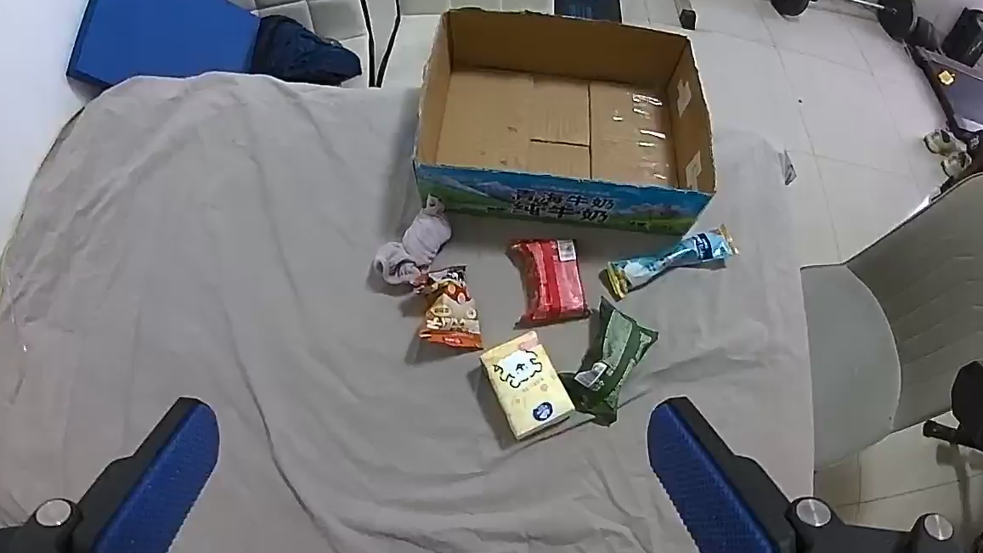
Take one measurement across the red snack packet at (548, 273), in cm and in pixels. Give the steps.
True size ≈ 9.2 cm
Opposite edges: (544, 240), (554, 321)
Apparent size = √((554 - 544)² + (321 - 240)²) = 82 px
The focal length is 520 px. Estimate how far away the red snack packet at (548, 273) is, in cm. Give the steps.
Depth = focal length × true size / apparent size = 520 × 9.2 / 82 = 58.3 cm
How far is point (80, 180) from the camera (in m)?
0.672
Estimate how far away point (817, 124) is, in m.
1.520
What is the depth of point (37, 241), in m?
0.629
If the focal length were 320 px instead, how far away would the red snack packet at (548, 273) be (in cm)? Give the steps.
Depth = focal length × true size / apparent size = 320 × 9.2 / 82 = 35.9 cm
